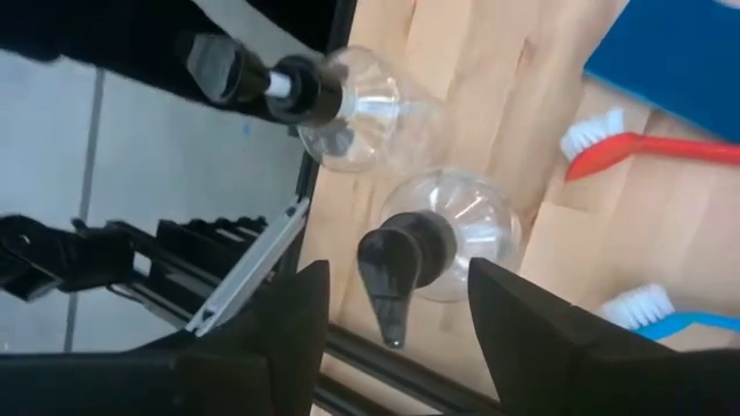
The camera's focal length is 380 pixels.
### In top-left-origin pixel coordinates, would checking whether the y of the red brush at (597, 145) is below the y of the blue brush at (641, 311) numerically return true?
yes

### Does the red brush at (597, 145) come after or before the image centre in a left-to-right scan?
after

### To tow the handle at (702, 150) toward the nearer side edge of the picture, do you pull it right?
yes

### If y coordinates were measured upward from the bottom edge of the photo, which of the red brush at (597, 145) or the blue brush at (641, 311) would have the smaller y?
the blue brush

